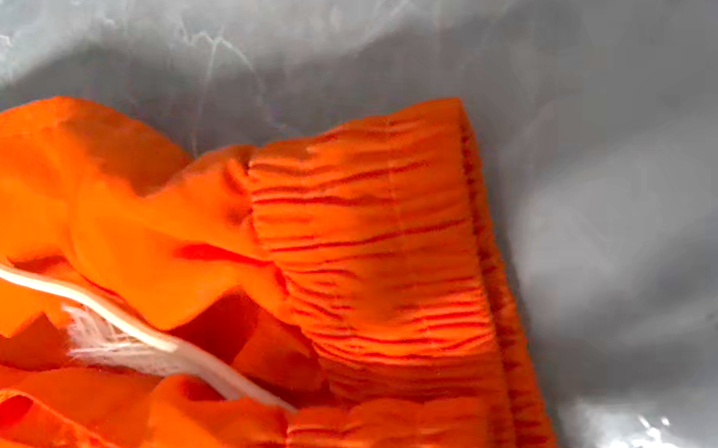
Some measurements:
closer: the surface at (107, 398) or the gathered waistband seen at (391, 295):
the gathered waistband seen at (391, 295)
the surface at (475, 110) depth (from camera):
11.4 centimetres
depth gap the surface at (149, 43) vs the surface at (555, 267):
4.6 centimetres
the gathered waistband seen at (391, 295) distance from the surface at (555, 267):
3.6 centimetres
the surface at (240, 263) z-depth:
12.3 centimetres
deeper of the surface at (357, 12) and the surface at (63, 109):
the surface at (63, 109)
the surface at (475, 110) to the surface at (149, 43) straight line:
10.1 centimetres
